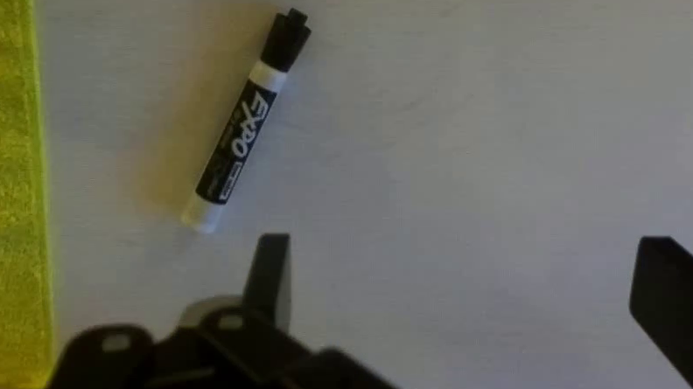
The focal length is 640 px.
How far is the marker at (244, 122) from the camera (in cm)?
34.0
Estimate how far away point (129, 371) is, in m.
0.100
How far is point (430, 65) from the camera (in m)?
0.334
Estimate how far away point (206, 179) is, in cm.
33.2
